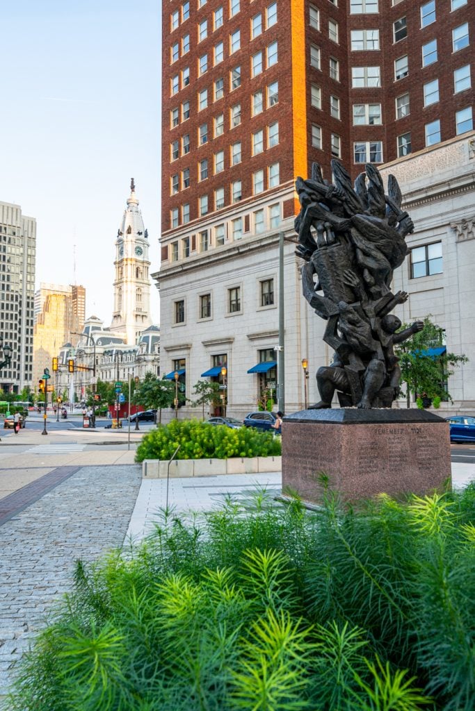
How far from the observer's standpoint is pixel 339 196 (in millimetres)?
10734

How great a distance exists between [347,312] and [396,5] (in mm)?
44904

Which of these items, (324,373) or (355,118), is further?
(355,118)

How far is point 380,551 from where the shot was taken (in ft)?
7.52

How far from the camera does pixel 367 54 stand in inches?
1823

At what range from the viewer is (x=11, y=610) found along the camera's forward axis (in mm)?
5652

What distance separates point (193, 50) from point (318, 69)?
1555 centimetres

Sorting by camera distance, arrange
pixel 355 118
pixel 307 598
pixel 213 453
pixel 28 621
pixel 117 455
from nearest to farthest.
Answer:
pixel 307 598 → pixel 28 621 → pixel 213 453 → pixel 117 455 → pixel 355 118

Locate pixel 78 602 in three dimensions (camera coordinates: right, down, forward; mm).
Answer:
(-789, 1231, 2686)

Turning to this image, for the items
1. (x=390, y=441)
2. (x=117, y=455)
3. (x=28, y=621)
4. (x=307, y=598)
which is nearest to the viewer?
(x=307, y=598)

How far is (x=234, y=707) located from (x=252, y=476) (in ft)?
49.7

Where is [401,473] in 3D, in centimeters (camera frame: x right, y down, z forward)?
(286, 206, 938)

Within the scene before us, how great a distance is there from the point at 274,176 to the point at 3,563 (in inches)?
1618

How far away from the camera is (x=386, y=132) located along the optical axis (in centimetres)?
4491

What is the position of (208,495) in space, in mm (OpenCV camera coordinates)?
(-644, 3166, 12188)

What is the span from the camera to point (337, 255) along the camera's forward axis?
10617 millimetres

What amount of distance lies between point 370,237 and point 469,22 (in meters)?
37.1

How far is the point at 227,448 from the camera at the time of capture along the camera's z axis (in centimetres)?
1723

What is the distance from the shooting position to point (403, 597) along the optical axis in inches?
75.4

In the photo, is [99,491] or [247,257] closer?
[99,491]

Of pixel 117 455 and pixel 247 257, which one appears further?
pixel 247 257

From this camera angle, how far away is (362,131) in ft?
151

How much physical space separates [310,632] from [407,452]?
7.97 meters
